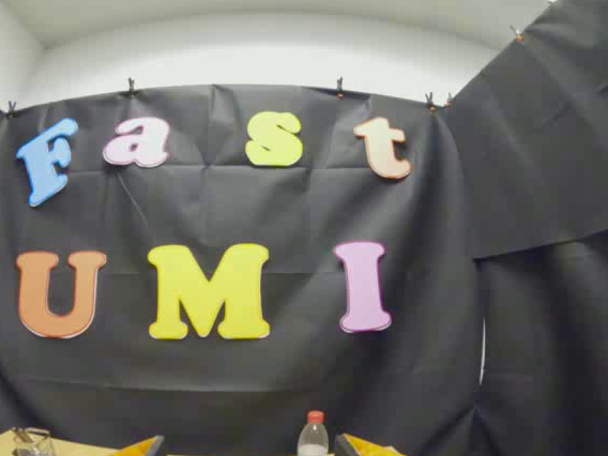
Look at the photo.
Input: What's the distance from my viewpoint to the spot at (367, 310)? I need it in m.
Output: About 1.016 metres.
Input: Hey, which is nearer the camera, the spot at (157, 138) or the spot at (142, 304)?
Output: The spot at (142, 304) is nearer.
Input: I'm trying to figure out if the spot at (373, 51) or the spot at (327, 354) is closer to the camera. Which?
Output: The spot at (327, 354) is nearer the lens.
Input: What's farther from the viewpoint: the spot at (134, 112) or the spot at (534, 197)?
Output: The spot at (134, 112), by depth.
Input: From the spot at (534, 197), how far is the spot at (327, 354)? I need it in m.
Output: About 0.847 metres.
